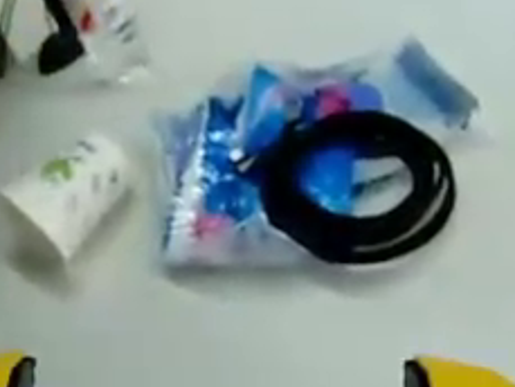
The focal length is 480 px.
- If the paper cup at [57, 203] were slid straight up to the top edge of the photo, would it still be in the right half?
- No.
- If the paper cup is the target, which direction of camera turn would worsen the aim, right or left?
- Right.
